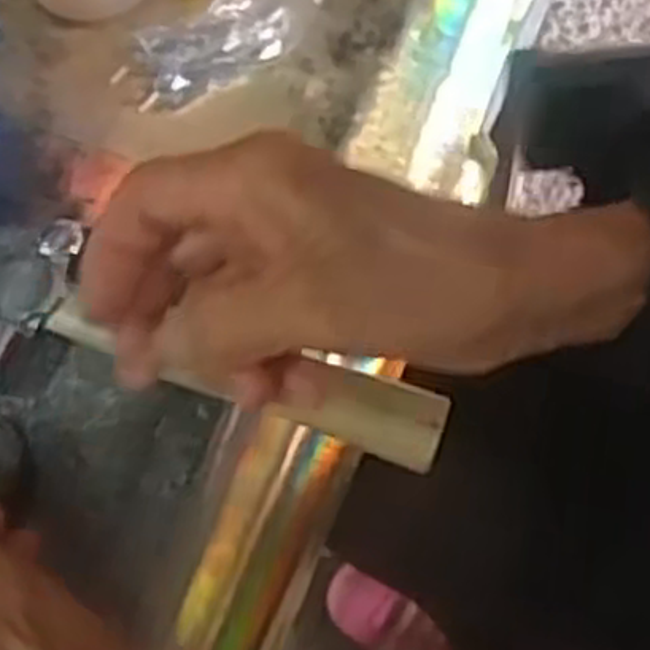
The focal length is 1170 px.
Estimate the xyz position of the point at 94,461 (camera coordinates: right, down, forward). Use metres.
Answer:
(-0.073, 0.043, 0.370)

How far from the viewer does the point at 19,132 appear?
49.4 cm

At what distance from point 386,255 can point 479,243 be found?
0.075 feet

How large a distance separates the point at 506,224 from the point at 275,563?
0.20m

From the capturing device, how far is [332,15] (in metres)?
0.52

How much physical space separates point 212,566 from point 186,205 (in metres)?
0.17

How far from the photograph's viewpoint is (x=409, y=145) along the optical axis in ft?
1.64

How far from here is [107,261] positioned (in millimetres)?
316

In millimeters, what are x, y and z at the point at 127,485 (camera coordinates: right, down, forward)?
(-61, 49, 366)

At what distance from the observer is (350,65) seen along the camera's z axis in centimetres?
50.3

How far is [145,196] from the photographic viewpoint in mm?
308

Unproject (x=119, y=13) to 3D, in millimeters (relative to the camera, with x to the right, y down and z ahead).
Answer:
(-94, -142, 518)

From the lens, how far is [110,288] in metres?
0.32

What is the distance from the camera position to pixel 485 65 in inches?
20.64

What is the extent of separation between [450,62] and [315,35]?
6.2cm

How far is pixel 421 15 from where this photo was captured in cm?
51.8
